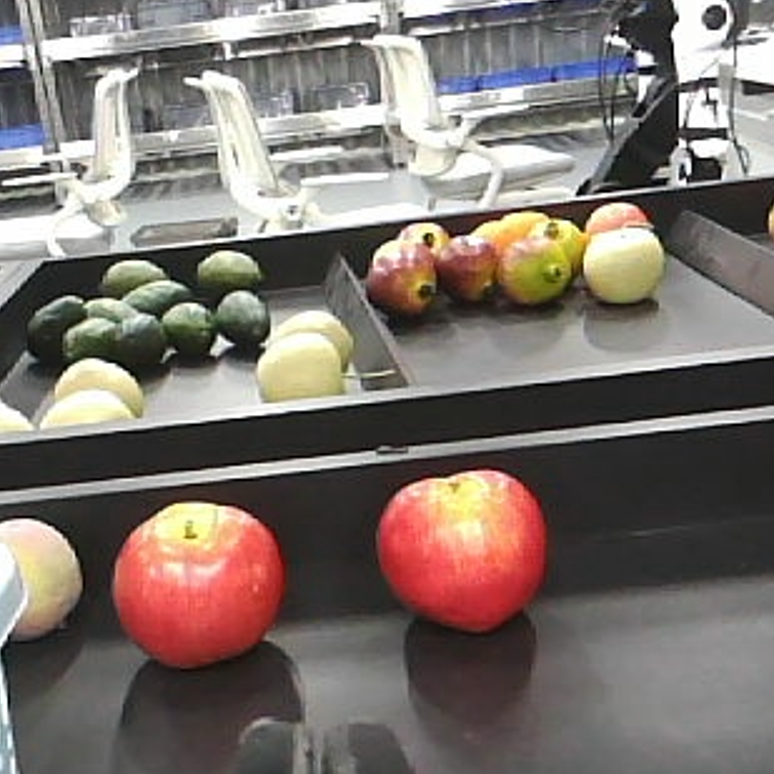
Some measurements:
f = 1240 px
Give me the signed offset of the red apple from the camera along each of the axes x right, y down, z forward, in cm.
(8.3, 1.8, 68.7)

